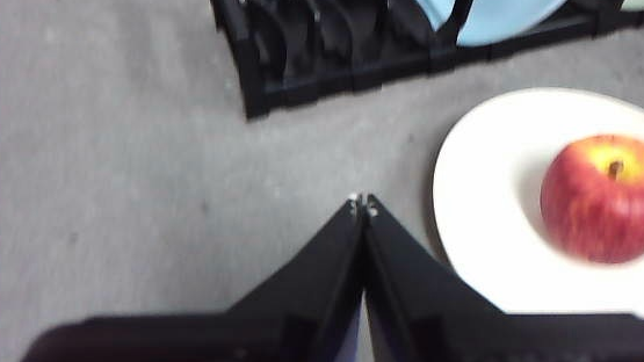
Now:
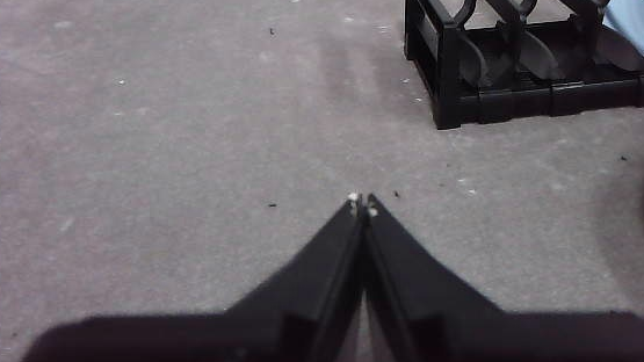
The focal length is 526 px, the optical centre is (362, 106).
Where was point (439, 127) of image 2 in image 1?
[248, 118]
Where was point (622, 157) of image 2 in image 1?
[410, 137]
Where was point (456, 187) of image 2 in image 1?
[262, 191]
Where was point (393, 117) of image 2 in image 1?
[201, 111]
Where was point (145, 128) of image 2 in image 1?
out of view
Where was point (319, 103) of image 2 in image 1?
[119, 99]
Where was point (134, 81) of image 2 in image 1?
out of view
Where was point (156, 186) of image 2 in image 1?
out of view
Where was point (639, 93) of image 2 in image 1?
[430, 66]
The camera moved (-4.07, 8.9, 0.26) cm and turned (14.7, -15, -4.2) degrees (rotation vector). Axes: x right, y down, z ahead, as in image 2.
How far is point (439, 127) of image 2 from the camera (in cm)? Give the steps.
Same point in image 1: (248, 118)
Lens distortion: small
Without the rotation = (248, 118) rotated by (-14.7, 15, 4.2) degrees = (381, 252)
Disparity in y = 252 - 127 = 125 px
Pixels from centre = 252 - 106 = 146 px
Depth = (focal length * move down - pixels from centre * move ahead) / disparity = (526 * 8.9 - 146 * 0.26) / 125 = (4681.4 - 37.96) / 125 = 4643.44 / 125 = 37.1 cm
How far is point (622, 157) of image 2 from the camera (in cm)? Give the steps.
Same point in image 1: (410, 137)
Lens distortion: small
Without the rotation = (410, 137) rotated by (-14.7, 15, 4.2) degrees = (555, 294)
Disparity in y = 294 - 157 = 137 px
Pixels from centre = 294 - 106 = 188 px
Depth = (focal length * move down - pixels from centre * move ahead) / disparity = (526 * 8.9 - 188 * 0.26) / 137 = (4681.4 - 48.88) / 137 = 4632.52 / 137 = 33.8 cm
